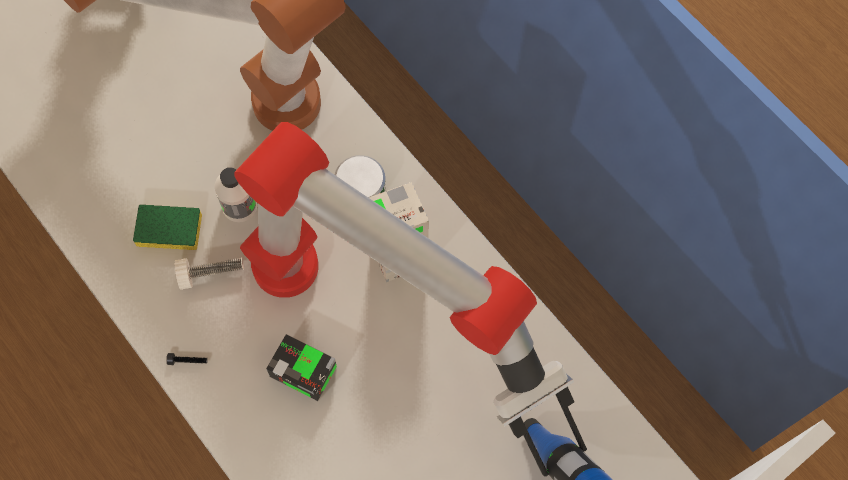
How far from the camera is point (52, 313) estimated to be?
8.072ft

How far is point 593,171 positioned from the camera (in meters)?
2.17

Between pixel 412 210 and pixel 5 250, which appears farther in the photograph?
pixel 5 250

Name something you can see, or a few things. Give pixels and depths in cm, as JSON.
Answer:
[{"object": "bolt", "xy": [202, 270], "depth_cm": 182.2}, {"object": "bottle", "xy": [563, 455], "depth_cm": 162.0}]

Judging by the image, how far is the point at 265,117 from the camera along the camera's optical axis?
191.9 centimetres

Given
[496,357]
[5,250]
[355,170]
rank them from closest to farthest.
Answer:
[496,357] < [355,170] < [5,250]

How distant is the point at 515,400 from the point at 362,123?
61.5cm

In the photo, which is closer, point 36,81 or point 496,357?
point 496,357

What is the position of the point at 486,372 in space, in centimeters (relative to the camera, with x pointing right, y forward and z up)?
(9.9, 179.8, -20.9)

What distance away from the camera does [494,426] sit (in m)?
1.77

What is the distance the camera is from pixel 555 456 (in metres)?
1.63

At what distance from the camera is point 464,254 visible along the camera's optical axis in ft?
6.14

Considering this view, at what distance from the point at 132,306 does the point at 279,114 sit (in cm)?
40.1

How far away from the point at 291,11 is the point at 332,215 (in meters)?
0.30

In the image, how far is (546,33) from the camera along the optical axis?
1975 millimetres

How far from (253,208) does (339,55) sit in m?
0.92

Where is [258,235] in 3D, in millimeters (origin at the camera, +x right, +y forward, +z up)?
(-250, 1721, 7)

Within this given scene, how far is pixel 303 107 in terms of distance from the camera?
1.93m
